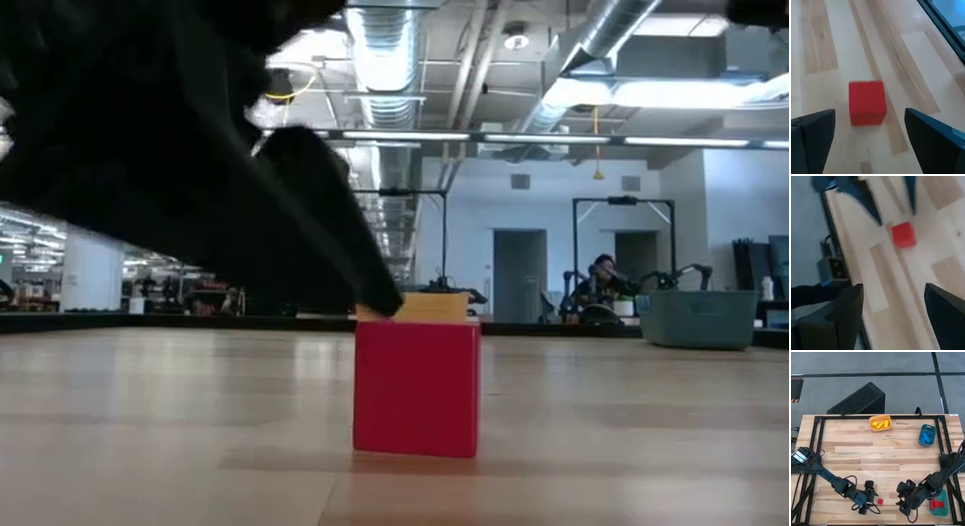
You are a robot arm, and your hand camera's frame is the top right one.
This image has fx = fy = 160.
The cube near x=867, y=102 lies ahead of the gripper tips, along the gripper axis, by 1.4 cm.
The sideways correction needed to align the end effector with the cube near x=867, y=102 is 0.1 cm left.
